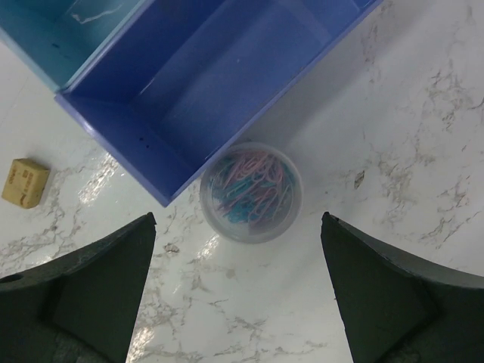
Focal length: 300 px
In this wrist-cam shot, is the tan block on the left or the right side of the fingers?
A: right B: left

B

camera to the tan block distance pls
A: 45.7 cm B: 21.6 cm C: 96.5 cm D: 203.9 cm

B

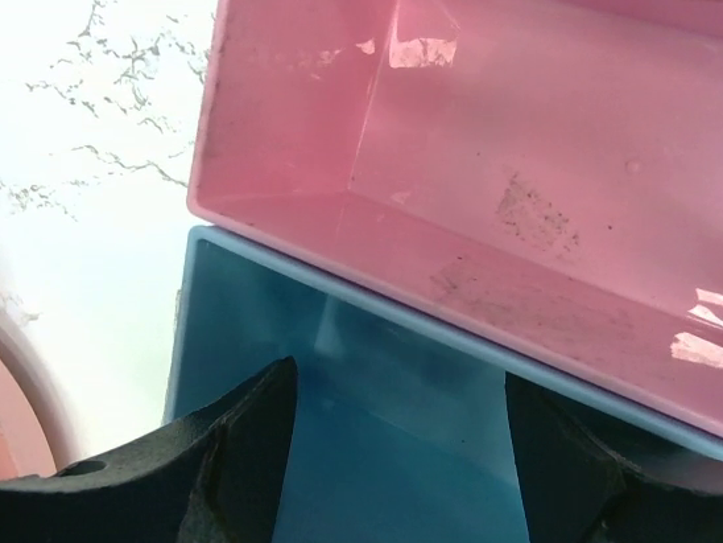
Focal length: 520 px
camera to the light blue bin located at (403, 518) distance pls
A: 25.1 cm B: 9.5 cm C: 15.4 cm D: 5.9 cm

C

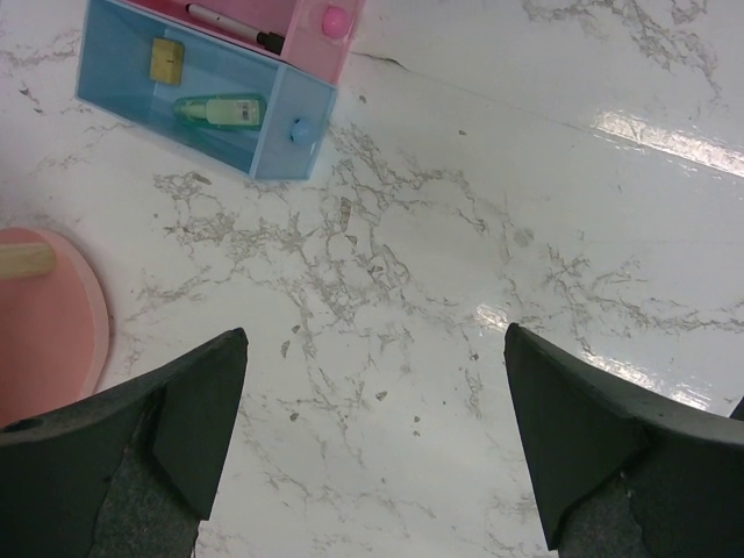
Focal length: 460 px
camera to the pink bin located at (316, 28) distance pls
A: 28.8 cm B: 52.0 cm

A

